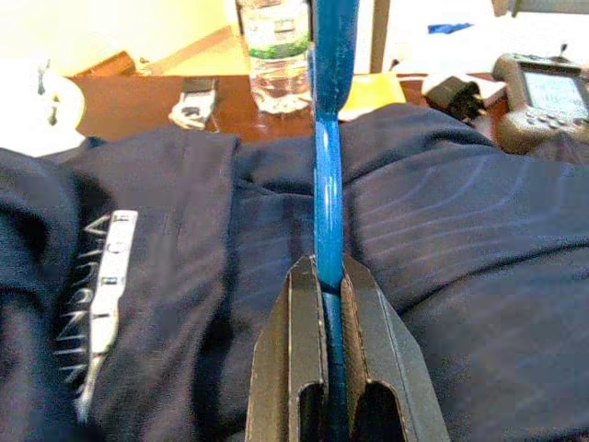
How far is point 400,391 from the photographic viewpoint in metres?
0.064

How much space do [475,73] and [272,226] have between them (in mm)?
446

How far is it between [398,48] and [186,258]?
954 mm

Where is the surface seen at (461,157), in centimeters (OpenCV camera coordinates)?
(9.3, -3.5, 20.9)

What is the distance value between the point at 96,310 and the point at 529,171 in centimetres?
23.1

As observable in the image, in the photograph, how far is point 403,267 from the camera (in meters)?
0.168

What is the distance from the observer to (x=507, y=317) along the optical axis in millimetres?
144

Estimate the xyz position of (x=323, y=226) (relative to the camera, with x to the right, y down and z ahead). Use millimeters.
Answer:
(7, 2, 97)

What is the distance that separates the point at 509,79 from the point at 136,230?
441mm

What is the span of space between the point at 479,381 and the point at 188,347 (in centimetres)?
10.8

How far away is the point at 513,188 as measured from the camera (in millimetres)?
196

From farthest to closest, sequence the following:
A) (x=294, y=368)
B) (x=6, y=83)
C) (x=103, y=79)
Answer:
1. (x=103, y=79)
2. (x=6, y=83)
3. (x=294, y=368)

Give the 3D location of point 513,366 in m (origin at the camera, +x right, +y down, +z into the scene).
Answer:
(0.077, 0.051, 0.132)

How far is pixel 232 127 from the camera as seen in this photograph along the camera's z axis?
46.2 centimetres

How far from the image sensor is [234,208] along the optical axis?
19.2cm

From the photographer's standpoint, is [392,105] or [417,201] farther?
[392,105]

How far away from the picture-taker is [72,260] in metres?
0.170

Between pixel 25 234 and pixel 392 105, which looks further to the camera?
pixel 392 105

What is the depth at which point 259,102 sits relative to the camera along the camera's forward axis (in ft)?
1.561

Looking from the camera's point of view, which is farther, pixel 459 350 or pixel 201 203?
pixel 201 203

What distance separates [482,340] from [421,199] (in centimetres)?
7.8

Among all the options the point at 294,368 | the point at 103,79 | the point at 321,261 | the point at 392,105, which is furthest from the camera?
the point at 103,79

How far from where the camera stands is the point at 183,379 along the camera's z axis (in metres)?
0.138
